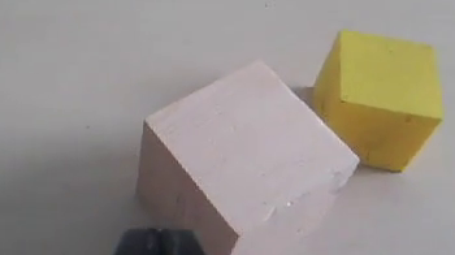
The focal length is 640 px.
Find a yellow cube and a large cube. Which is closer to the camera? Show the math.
Yellow cube: pixel (378, 96), depth ≈ 38.1 cm
Large cube: pixel (246, 164), depth ≈ 31.9 cm
Depths: 31.9 < 38.1
Closer to the camera: large cube
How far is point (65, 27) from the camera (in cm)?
47.0
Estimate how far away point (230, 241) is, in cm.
30.5
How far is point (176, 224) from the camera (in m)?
0.356
